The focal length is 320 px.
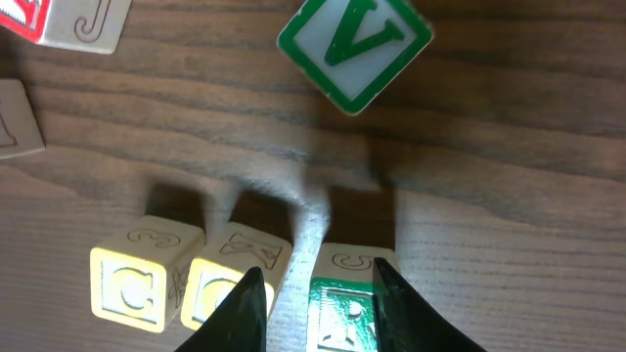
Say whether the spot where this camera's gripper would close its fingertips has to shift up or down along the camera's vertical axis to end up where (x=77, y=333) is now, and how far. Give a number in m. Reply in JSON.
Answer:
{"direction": "down", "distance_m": 0.049}

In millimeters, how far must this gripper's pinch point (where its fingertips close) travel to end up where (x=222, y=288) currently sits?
32

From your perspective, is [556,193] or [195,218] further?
[195,218]

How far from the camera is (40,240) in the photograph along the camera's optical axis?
6.02 inches

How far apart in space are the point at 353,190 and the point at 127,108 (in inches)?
3.80

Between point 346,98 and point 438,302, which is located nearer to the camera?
point 346,98

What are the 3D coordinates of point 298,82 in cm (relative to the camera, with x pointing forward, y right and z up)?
(11.5, -0.4, 3.3)

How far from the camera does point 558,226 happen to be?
11.4 cm

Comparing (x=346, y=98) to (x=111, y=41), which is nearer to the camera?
(x=346, y=98)

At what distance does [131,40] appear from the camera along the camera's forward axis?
0.120 meters

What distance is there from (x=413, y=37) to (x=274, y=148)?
2.51 inches

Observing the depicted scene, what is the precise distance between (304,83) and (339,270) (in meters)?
0.067

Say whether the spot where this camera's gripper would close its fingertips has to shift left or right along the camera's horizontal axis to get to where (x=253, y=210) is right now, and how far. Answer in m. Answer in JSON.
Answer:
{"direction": "left", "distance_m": 0.023}

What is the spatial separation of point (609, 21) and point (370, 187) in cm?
8.9

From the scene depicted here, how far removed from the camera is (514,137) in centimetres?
10.8

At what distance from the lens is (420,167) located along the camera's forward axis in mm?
116

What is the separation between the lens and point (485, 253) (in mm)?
121

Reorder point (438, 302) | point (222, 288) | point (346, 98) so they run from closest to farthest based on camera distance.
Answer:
point (346, 98), point (222, 288), point (438, 302)

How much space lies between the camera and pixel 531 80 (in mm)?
103

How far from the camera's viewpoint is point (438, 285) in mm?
127

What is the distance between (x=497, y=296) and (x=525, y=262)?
0.018 metres

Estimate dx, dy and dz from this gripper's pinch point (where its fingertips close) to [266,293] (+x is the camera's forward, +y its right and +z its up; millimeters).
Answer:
(9, -14, -4)

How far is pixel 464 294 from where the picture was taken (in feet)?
0.414

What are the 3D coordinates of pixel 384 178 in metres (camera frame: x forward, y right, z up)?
(0.119, 0.028, -0.001)

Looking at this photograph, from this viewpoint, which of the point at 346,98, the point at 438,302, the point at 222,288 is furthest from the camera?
the point at 438,302

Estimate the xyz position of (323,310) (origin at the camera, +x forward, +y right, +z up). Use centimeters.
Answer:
(10.3, 0.4, -4.4)

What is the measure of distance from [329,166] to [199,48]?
0.065 meters
